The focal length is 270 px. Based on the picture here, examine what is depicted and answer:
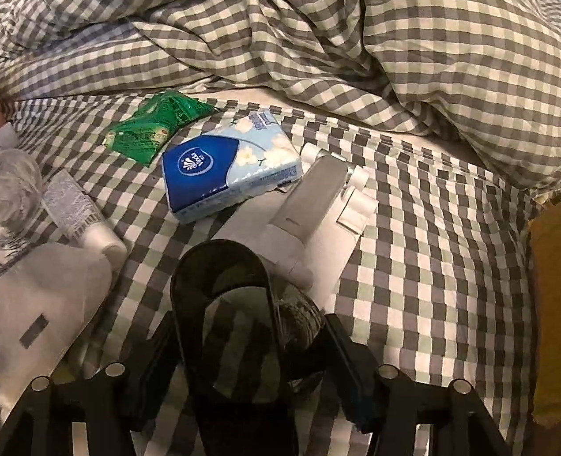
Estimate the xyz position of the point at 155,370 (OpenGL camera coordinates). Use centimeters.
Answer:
(-3.7, -4.3, -6.8)

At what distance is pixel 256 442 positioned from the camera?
0.241 feet

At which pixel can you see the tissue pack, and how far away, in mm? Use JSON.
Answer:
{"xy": [230, 171], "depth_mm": 134}

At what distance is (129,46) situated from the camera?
190 mm

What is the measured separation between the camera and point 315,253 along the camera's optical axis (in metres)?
0.131

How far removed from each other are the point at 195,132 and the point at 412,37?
0.180 metres

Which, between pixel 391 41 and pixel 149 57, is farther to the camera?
pixel 149 57

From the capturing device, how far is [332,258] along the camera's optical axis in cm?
13.3

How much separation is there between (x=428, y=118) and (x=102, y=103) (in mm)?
304

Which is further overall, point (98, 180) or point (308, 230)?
point (98, 180)

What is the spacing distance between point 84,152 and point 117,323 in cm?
15.0

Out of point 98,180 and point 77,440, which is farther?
point 98,180

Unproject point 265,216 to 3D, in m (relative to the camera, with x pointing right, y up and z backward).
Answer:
(-0.008, 0.006, -0.139)

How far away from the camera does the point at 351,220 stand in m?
0.146

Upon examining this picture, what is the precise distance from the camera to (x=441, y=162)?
195 millimetres

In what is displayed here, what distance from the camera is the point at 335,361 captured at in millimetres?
87

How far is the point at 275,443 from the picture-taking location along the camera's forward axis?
7.4cm

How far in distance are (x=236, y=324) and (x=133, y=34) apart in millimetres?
275
